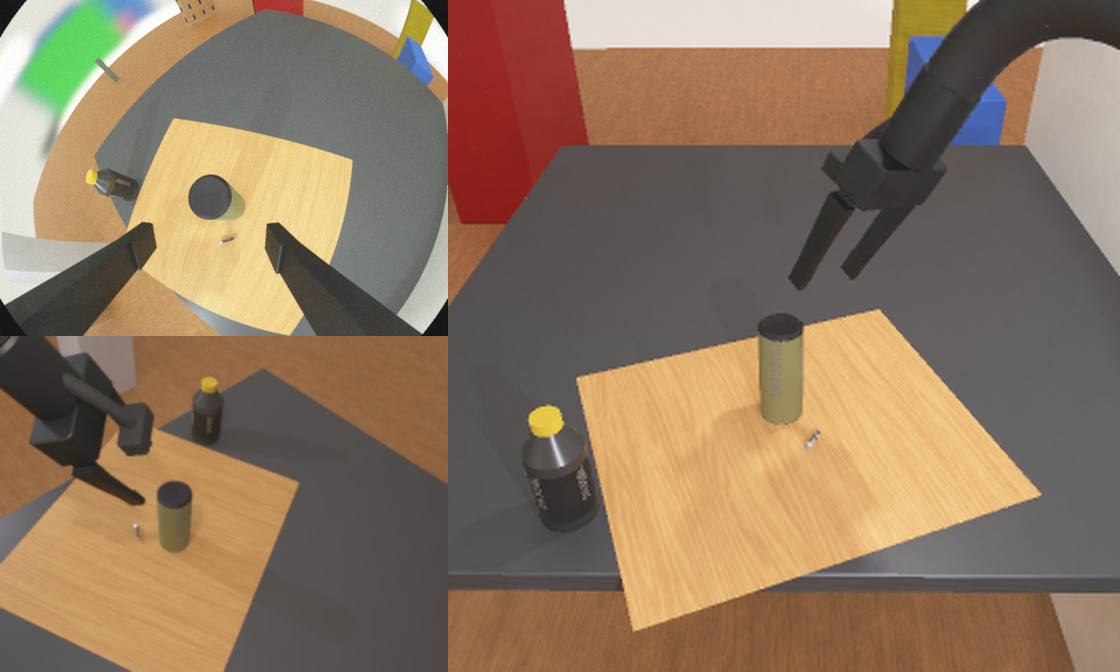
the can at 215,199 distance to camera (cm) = 17.3
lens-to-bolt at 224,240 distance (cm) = 27.5
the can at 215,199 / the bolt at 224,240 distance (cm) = 14.3
